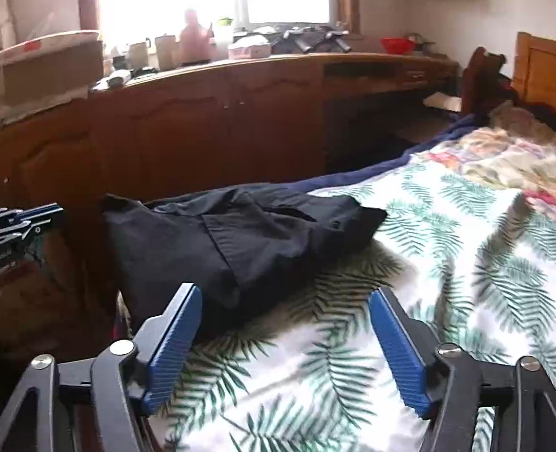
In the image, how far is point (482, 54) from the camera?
32.17 inches

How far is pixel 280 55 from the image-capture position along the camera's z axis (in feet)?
3.272

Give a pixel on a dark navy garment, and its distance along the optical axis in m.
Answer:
(245, 237), 0.386 m

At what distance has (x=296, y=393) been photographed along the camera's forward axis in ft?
0.823

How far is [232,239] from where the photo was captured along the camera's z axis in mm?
383

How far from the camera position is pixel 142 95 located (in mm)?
738

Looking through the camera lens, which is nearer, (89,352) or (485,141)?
(89,352)

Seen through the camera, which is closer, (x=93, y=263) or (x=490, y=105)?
(x=93, y=263)

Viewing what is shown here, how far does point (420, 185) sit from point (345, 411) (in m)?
0.515

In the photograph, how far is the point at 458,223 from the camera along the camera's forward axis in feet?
1.554

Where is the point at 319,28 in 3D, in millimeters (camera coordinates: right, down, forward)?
(210, -1006, 1281)

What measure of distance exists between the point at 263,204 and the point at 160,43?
2.910 feet

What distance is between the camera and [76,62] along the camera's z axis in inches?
22.53

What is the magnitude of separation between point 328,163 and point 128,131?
2.820 feet

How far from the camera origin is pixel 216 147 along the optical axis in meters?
0.949

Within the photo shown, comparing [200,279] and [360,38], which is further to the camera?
[360,38]

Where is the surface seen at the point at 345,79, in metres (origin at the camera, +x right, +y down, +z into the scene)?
(0.284, -0.621, 1.140)

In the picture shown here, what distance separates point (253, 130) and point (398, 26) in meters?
1.557

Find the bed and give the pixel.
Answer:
(391,374)
